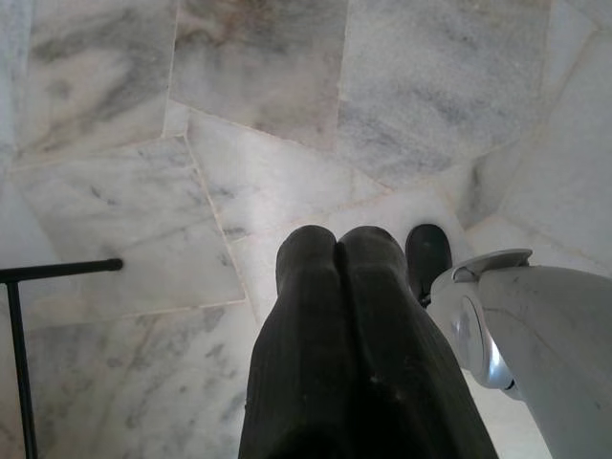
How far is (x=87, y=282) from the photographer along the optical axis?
0.729 meters

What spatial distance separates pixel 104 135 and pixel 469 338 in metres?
0.699

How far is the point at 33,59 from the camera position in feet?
2.397

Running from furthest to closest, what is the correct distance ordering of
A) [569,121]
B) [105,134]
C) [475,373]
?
[105,134], [569,121], [475,373]

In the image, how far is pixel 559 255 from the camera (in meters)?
0.584

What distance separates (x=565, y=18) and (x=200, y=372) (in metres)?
0.827

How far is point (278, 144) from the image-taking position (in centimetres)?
65.0

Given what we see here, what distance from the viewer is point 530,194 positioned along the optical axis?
58.9cm

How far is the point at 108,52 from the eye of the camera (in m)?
0.700

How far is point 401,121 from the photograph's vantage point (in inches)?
24.26

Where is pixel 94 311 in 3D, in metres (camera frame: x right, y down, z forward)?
(-0.410, 0.156, 0.730)

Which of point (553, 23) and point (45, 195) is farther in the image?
point (45, 195)

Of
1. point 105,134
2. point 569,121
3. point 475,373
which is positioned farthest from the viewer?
point 105,134

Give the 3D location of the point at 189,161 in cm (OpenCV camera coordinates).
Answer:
(-21.0, -12.0, 67.9)

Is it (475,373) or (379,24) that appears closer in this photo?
(475,373)

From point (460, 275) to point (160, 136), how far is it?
57.7 cm

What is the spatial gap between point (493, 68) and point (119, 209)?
2.235 feet

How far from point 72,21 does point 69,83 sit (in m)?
0.115

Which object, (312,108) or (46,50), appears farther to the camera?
(46,50)

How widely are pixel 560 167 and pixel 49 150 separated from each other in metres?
0.892

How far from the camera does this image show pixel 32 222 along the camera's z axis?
744 mm

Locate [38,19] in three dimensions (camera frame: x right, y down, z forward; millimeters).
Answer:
(-514, -399, 729)

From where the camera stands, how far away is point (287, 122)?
646 mm
